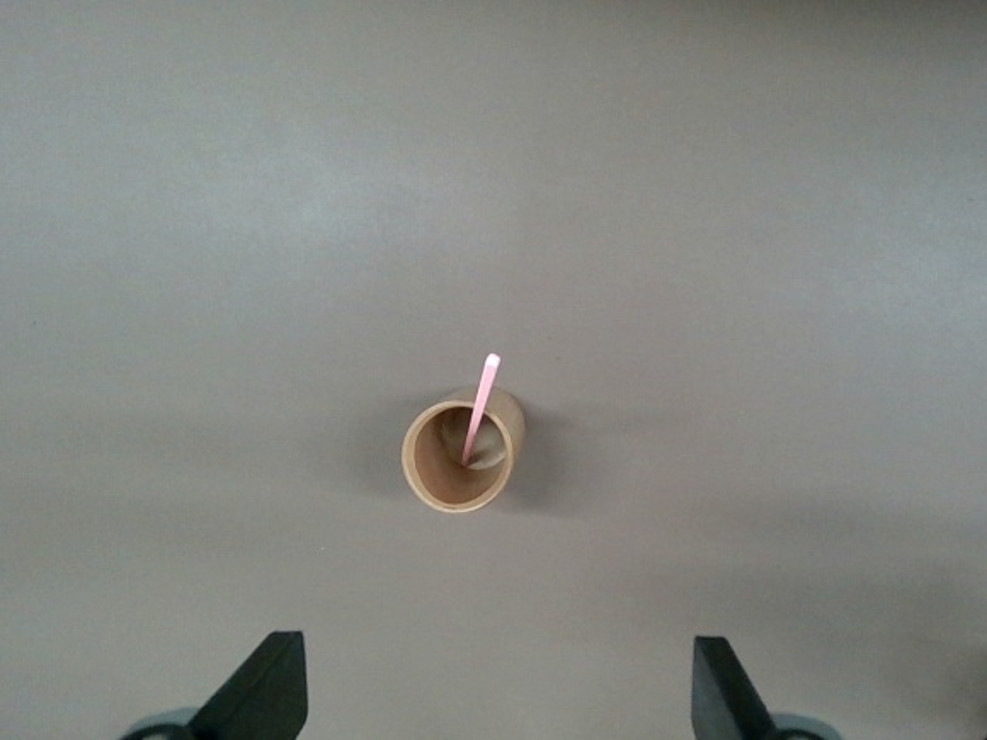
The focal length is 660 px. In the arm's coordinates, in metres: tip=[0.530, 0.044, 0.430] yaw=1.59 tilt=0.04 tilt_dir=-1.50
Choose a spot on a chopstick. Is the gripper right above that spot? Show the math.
Chopstick: pixel (490, 373)
Going straight down, the gripper lands at: (552, 420)
Gap right in the picture ≈ -0.031 m
Gap up in the picture ≈ 0.055 m
Picture right, in the arm's axes = (cos(yaw), sin(yaw)) = (cos(1.59), sin(1.59)) = (-0.019, 1.000)
Picture up, in the arm's axes = (-sin(yaw), cos(yaw)) = (-1.000, -0.019)
Move = gap right · picture right + gap up · picture up = -0.031 · (-0.019, 1.000) + 0.055 · (-1.000, -0.019) = (-0.054, -0.032) m
Target = tip + move = (0.530, 0.044) + (-0.054, -0.032) = (0.476, 0.012) m
Length of the move = √((-0.054)² + (-0.032)²) = 0.063 m
Lined up (within 0.02 m)? 0.063 ≥ 0.02, so no
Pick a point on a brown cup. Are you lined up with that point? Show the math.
Brown cup: pixel (460, 456)
Going straight down, the gripper lands at: (552, 420)
Gap right in the picture ≈ -0.081 m
Gap up in the picture ≈ -0.029 m
Picture right, in the arm's axes = (cos(yaw), sin(yaw)) = (cos(1.59), sin(1.59)) = (-0.019, 1.000)
Picture up, in the arm's axes = (-sin(yaw), cos(yaw)) = (-1.000, -0.019)
Move = gap right · picture right + gap up · picture up = -0.081 · (-0.019, 1.000) + (-0.029) · (-1.000, -0.019) = (0.031, -0.080) m
Target = tip + move = (0.530, 0.044) + (0.031, -0.080) = (0.561, -0.036) m
Length of the move = √(0.031² + (-0.080)²) = 0.086 m
Lined up (within 0.02 m)? 0.086 ≥ 0.02, so no
